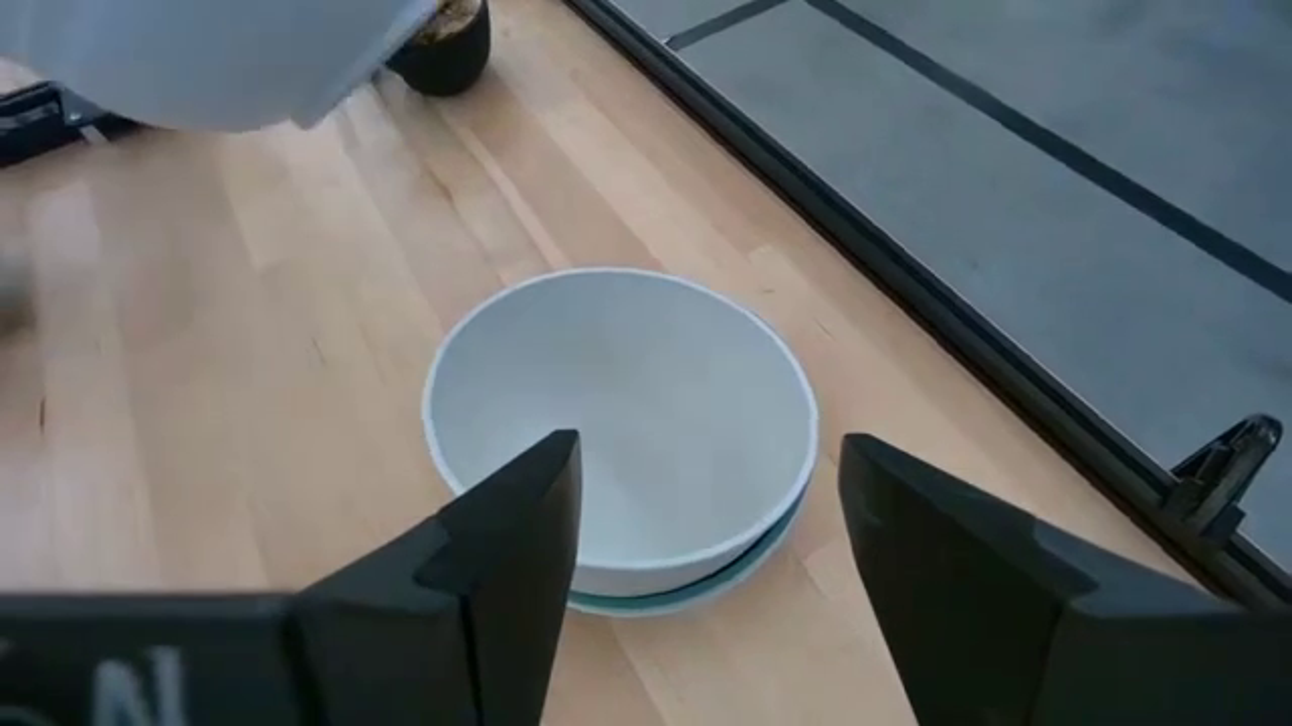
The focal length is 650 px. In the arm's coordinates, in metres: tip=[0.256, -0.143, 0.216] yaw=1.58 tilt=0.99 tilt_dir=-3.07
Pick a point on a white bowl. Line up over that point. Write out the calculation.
White bowl: at (616, 353)
Going straight down, the gripper lands at: (708, 694)
Error right in the image ≈ -0.037 m
Error up in the image ≈ 0.135 m
Image right, in the arm's axes = (cos(yaw), sin(yaw)) = (cos(1.58), sin(1.58)) = (-0.009, 1.000)
Image up, in the arm's axes = (-sin(yaw), cos(yaw)) = (-1.000, -0.009)
Move = error right × image right + error up × image up = -0.037 × (-0.009, 1.000) + 0.135 × (-1.000, -0.009) = (-0.135, -0.038) m
New position = tip + move = (0.256, -0.143) + (-0.135, -0.038) = (0.121, -0.181) m
Distance to move = √((-0.135)² + (-0.038)²) = 0.140 m
Lined up to begin with (within 0.02 m)? 0.140 ≥ 0.02, so no
